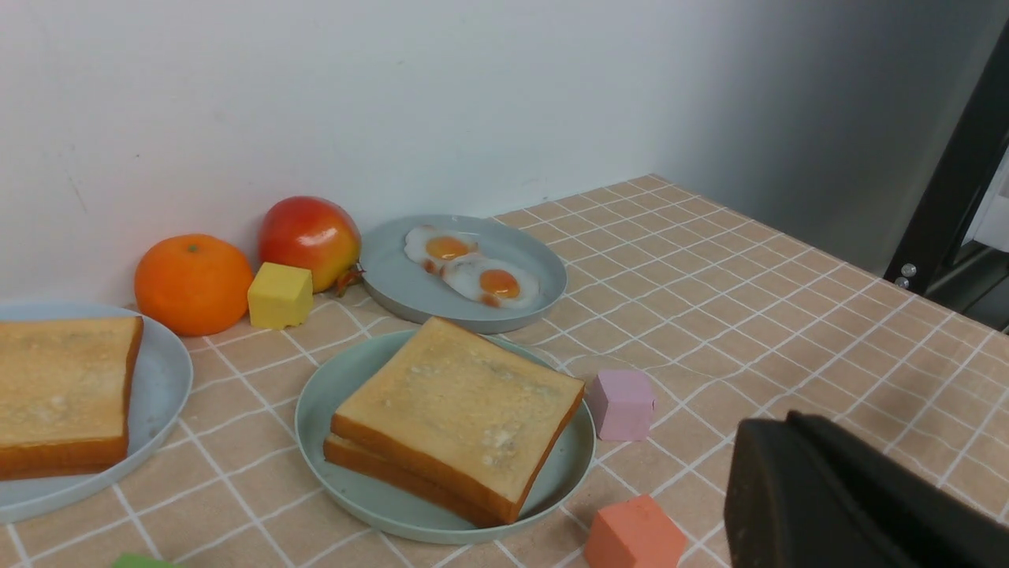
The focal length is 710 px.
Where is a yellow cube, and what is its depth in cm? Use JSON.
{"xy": [281, 285], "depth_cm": 51.0}
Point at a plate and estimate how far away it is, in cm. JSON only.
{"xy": [383, 506], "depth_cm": 39.3}
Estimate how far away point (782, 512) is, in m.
0.09
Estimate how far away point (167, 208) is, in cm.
51.0
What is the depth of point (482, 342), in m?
0.47
